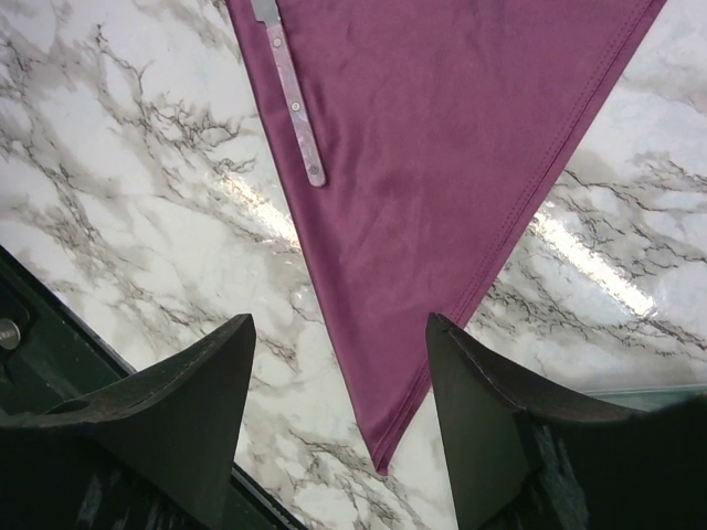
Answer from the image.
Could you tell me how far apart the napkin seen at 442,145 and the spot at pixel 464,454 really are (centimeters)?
23.5
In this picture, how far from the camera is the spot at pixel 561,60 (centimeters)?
26.9
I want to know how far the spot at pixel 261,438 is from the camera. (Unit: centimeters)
36.4
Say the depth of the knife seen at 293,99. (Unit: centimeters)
30.6
